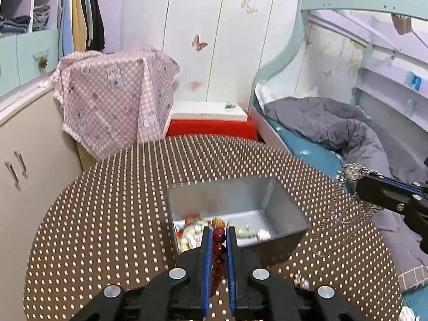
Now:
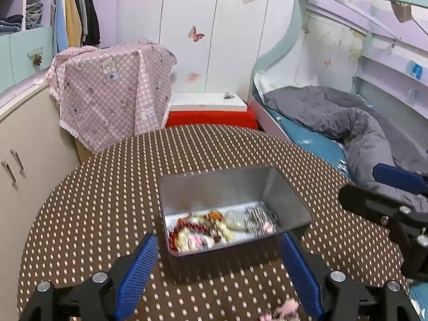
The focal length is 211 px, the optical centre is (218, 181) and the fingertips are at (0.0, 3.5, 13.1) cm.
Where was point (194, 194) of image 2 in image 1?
[199, 202]
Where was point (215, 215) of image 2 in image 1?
[218, 222]
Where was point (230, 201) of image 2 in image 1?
[232, 210]
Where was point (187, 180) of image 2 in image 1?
[191, 188]
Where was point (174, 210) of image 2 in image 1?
[180, 216]
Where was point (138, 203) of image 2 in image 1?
[144, 209]
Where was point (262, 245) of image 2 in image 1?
[259, 250]
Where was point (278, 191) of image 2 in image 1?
[277, 200]
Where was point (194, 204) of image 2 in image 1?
[198, 211]
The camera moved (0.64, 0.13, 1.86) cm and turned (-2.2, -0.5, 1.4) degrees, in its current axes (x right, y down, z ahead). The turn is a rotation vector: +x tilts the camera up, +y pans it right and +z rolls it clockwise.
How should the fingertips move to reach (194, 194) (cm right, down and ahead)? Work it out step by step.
Match in image 1: (199, 202)
Lens distortion: small
Corrected for the turn = (199, 202) rotated by (2.2, 0.5, -1.4) degrees = (201, 194)
Shift in x = 201 - 194 = 7 px, too small to triangulate
Depth by eye ≈ 24.3 cm
Right of the camera = (x - centre x) * depth / focal length = (194 - 218) * 24.3 / 211 = -2.8 cm
Down from the camera = (y - centre y) * depth / focal length = (194 - 181) * 24.3 / 211 = 1.5 cm
Offset = (right, down, depth) - fingertips = (-2.8, 1.5, 24.3) - (0.0, 3.5, 13.1) = (-2.8, -2.0, 11.2) cm
Between the fingers? no
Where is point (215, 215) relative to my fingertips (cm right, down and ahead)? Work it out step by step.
Match in image 1: (218, 222)
Lens distortion: small
Corrected for the turn = (218, 222) rotated by (2.2, 0.5, -1.4) degrees = (221, 214)
Shift in x = 221 - 215 = 6 px, too small to triangulate
Depth by eye ≈ 26.2 cm
Right of the camera = (x - centre x) * depth / focal length = (215 - 218) * 26.2 / 211 = -0.4 cm
Down from the camera = (y - centre y) * depth / focal length = (215 - 181) * 26.2 / 211 = 4.2 cm
Offset = (right, down, depth) - fingertips = (-0.4, 4.2, 26.2) - (0.0, 3.5, 13.1) = (-0.4, 0.7, 13.1) cm
Between the fingers? no
